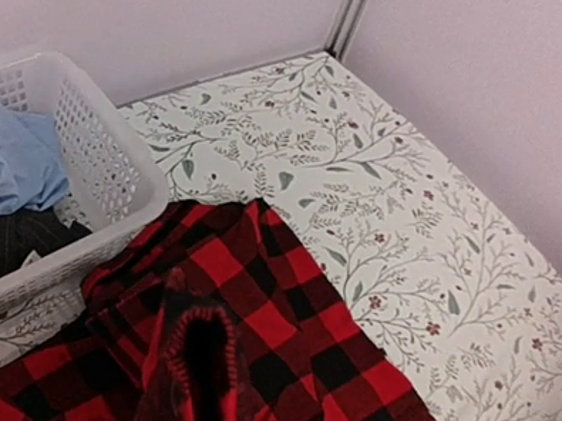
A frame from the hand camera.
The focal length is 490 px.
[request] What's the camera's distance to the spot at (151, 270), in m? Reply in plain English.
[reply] About 0.411 meters from the camera.
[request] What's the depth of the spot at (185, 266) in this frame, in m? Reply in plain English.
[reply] Its depth is about 0.421 meters.
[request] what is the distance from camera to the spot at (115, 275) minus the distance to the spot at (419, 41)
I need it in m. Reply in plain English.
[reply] Estimated -0.323 meters.
